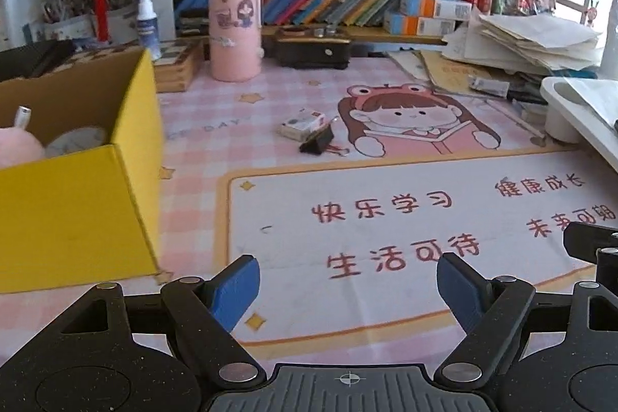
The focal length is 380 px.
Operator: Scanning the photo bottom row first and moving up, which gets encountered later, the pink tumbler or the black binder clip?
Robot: The pink tumbler.
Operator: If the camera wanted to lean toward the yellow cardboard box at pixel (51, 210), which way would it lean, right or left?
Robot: Left.
